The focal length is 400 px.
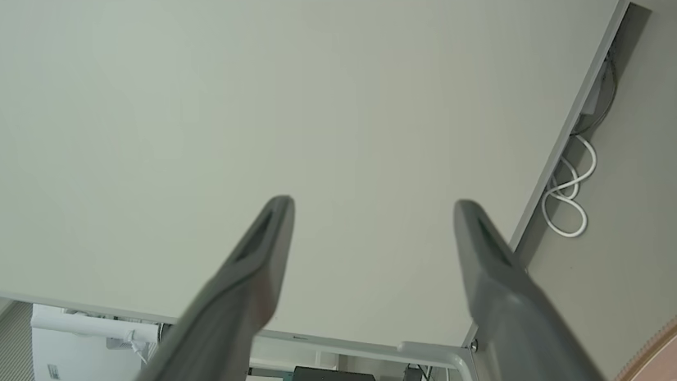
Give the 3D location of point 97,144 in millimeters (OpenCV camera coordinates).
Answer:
(-443, -84, 775)

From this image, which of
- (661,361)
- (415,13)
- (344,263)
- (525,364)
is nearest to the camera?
(525,364)

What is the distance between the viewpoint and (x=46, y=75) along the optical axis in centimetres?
71.5

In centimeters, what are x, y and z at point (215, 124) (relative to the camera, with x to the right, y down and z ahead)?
(-22.1, -11.9, 74.7)

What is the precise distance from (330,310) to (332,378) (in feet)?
4.90

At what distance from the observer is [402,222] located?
2.747 ft

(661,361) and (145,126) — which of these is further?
(145,126)

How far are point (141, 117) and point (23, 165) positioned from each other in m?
0.27

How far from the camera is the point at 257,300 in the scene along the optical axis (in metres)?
0.08

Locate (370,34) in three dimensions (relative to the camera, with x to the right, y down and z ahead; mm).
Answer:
(53, -256, 658)

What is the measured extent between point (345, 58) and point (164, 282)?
64.2 cm

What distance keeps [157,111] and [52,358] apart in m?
0.89

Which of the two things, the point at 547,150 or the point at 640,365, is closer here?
the point at 640,365

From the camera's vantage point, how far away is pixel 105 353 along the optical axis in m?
1.17

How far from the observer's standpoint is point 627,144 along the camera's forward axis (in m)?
0.65

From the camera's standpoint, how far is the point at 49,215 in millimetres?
858

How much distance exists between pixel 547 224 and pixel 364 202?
1.371 feet

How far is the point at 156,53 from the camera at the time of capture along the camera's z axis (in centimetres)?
68.9

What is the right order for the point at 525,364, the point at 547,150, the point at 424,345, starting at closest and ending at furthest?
the point at 525,364 → the point at 547,150 → the point at 424,345

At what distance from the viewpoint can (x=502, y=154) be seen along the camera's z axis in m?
0.75

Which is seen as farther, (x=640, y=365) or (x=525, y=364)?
(x=640, y=365)

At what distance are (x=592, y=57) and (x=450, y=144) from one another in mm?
288

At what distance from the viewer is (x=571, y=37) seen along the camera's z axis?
0.64 m
